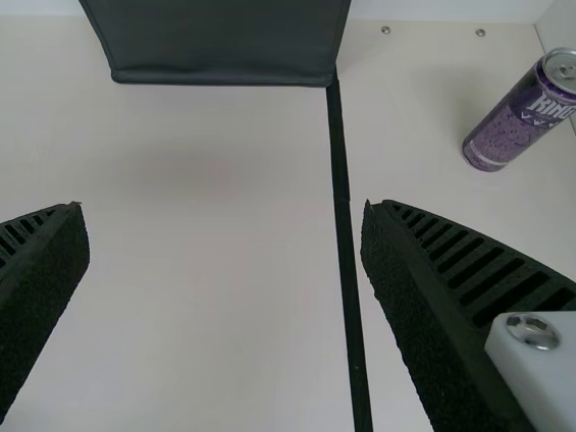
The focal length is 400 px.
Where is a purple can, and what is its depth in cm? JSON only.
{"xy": [520, 114], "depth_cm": 39.7}
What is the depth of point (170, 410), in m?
0.38
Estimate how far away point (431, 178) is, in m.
0.49
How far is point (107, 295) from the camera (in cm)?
42.1
